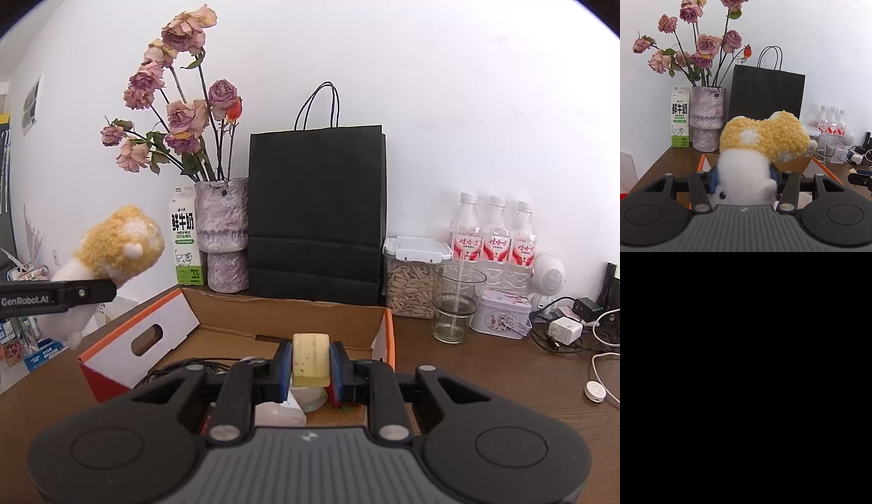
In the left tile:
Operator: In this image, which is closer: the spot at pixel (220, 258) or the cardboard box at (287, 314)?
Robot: Should be the cardboard box at (287, 314).
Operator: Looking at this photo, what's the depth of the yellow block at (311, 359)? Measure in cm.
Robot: Approximately 12.1 centimeters.
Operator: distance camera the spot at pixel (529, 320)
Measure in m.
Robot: Its depth is about 0.427 meters.
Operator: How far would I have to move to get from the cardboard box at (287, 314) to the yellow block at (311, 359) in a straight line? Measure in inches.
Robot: The distance is about 11.3 inches.
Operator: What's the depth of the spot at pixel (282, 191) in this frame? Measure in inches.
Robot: It's roughly 19.4 inches from the lens.
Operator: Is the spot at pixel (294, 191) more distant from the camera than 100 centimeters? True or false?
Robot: false
